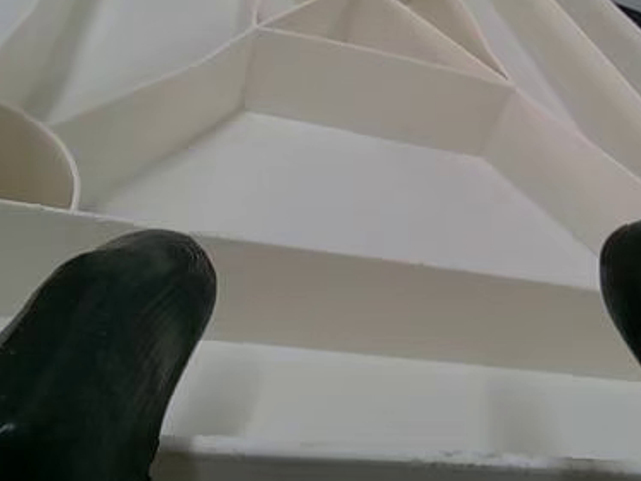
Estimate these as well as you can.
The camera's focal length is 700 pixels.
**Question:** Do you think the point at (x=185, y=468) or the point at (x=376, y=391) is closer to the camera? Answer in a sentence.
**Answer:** The point at (x=185, y=468) is closest.

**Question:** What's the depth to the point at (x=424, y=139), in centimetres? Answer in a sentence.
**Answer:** That's 24.6 centimetres.

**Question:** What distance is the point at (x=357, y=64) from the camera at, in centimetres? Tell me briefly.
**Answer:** Approximately 22.8 centimetres.

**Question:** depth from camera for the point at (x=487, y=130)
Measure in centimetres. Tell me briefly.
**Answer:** 24.6 centimetres or so.

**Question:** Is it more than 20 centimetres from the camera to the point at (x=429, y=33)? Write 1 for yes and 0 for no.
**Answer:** 1

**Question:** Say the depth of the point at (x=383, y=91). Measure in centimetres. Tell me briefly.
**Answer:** 23.4 centimetres.

